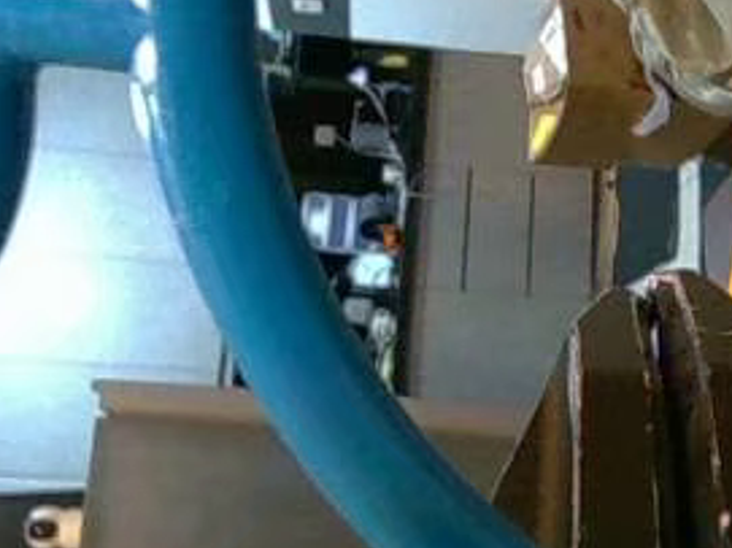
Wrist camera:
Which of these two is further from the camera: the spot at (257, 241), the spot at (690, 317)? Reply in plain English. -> The farther one is the spot at (690, 317).
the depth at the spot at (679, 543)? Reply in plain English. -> Somewhere near 7.3 cm.
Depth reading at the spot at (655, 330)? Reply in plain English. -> It's 9.0 cm away.
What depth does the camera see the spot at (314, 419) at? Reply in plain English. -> 5.9 cm.
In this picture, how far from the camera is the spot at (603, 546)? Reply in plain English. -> Around 6.8 cm.
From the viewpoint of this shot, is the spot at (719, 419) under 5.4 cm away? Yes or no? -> No
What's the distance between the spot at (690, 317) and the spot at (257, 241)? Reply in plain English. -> That's roughly 4.3 cm.
